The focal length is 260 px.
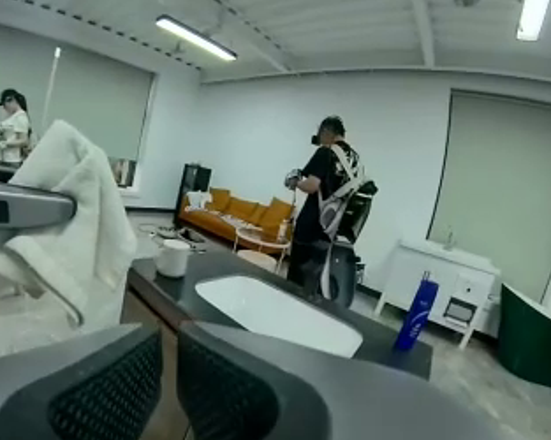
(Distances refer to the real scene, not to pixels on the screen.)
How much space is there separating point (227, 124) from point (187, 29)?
223.7 centimetres

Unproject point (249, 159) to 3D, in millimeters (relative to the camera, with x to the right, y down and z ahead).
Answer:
(-410, -1011, 4440)

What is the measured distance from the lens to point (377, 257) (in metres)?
3.535

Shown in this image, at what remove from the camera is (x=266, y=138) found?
4.272 m

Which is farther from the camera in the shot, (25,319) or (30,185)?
(25,319)

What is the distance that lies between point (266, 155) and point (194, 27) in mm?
2224

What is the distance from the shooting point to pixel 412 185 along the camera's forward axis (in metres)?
3.305

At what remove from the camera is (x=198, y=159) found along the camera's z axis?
4961 millimetres

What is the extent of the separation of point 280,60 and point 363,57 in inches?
44.47

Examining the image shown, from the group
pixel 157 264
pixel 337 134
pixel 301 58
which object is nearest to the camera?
pixel 157 264

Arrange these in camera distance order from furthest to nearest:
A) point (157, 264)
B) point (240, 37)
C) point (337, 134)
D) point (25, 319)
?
point (240, 37) → point (337, 134) → point (25, 319) → point (157, 264)

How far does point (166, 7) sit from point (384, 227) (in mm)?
3791

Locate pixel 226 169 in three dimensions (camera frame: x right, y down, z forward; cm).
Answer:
(-84.7, -89.3, 468.0)

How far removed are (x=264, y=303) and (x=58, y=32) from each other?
4440mm

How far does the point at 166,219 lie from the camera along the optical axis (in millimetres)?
4623

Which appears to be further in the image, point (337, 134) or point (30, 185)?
point (337, 134)

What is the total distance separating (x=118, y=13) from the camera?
7.938 ft

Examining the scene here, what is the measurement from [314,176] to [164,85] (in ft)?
12.364

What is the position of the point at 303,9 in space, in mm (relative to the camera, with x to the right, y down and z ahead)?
(470, -2176, 2452)

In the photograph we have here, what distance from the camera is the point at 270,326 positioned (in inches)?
30.39

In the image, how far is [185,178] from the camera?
469.9 cm

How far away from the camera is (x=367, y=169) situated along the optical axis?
3.554 meters

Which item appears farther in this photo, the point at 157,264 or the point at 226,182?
the point at 226,182
